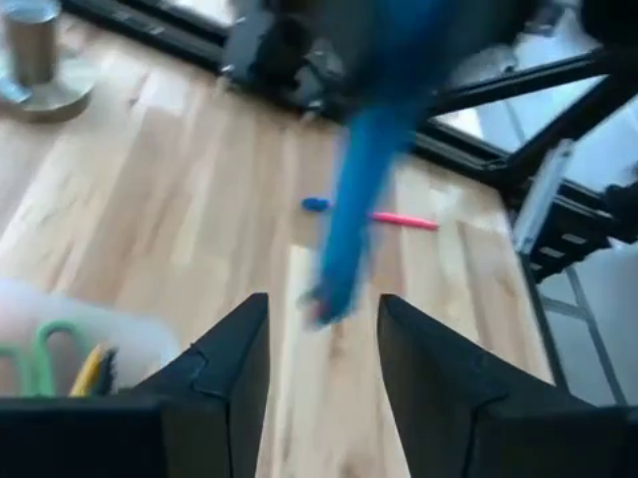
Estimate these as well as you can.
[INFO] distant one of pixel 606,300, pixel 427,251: pixel 606,300
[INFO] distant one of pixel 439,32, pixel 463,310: pixel 463,310
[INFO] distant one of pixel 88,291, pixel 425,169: pixel 425,169
